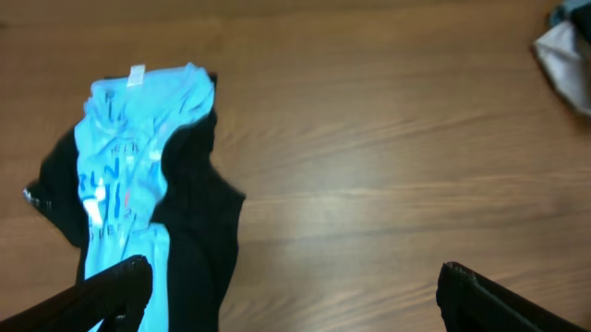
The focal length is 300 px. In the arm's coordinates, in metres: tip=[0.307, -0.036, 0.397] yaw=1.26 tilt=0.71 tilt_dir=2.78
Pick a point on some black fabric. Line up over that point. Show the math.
Black fabric: pixel (198, 208)
Going straight down, the gripper lands at: (284, 250)
Offset right in the image: about -0.141 m
Offset up in the image: about 0.064 m
Image right, in the arm's axes = (cos(yaw), sin(yaw)) = (cos(1.26), sin(1.26)) = (0.306, 0.952)
Image up, in the arm's axes = (-sin(yaw), cos(yaw)) = (-0.952, 0.306)
Move = offset right * image right + offset up * image up = -0.141 * (0.306, 0.952) + 0.064 * (-0.952, 0.306) = (-0.104, -0.115) m
New position = tip + move = (0.307, -0.036) + (-0.104, -0.115) = (0.203, -0.151) m
Length of the move = sqrt((-0.104)^2 + (-0.115)^2) = 0.155 m
Lined up already (within 0.02 m)? 0.155 >= 0.02, so no
